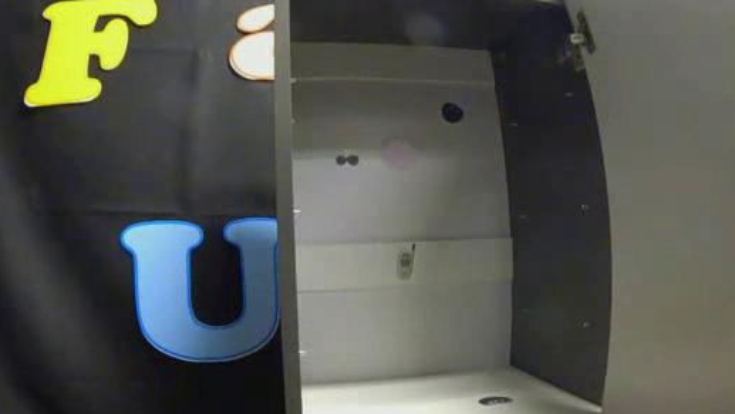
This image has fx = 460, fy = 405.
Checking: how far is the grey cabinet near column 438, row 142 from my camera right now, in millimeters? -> Approx. 748 millimeters.
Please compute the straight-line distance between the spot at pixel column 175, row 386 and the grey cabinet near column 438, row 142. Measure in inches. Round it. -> Approx. 27 inches.
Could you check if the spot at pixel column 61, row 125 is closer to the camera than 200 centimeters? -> Yep.
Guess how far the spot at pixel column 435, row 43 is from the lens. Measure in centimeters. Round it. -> Approx. 74 centimeters.
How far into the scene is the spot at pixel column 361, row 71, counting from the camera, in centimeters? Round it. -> Approx. 74 centimeters.
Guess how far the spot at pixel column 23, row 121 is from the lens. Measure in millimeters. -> Approx. 727 millimeters.
